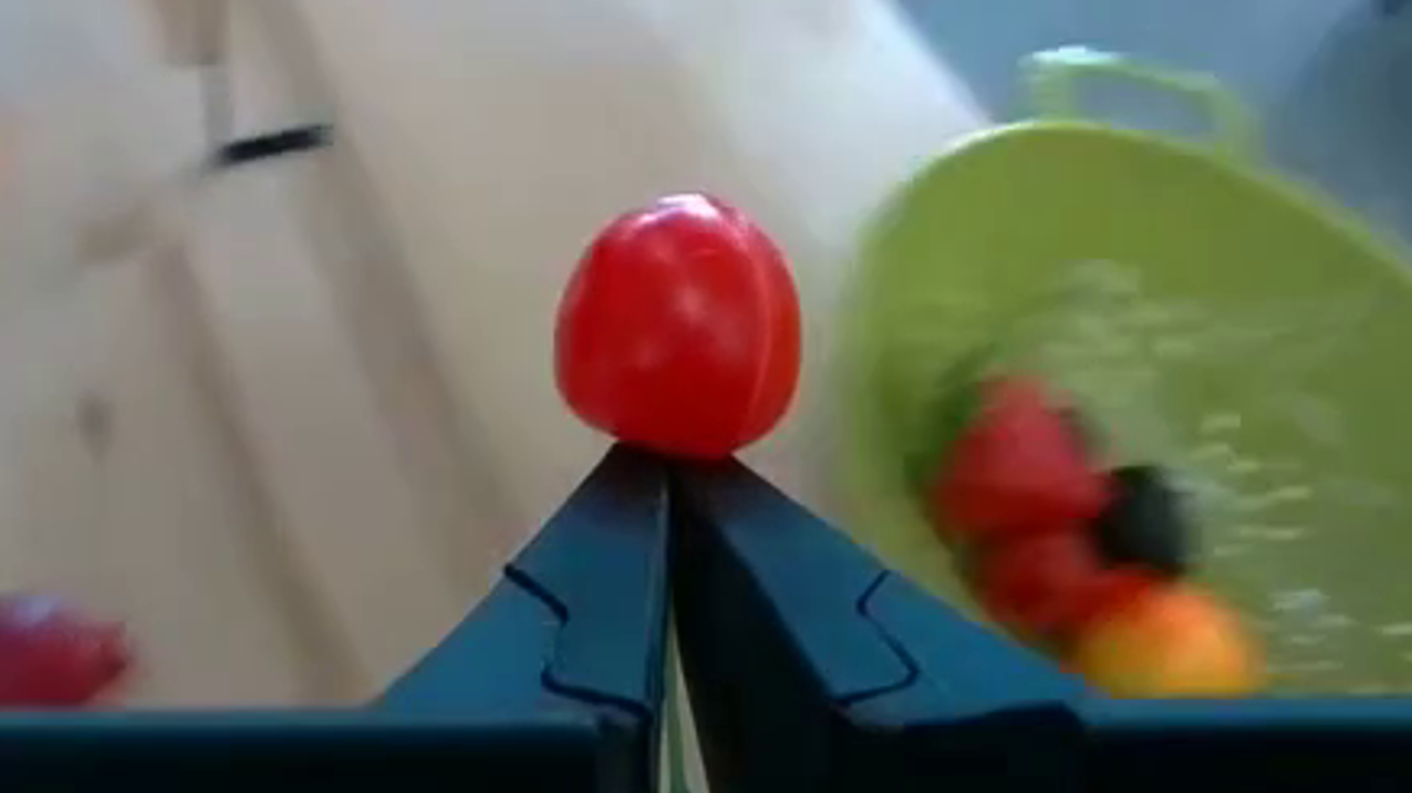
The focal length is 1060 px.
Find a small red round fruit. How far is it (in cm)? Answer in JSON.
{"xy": [678, 325], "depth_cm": 10.0}
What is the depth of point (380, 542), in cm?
36.8
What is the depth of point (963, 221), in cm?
22.5
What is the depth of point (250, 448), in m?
0.378
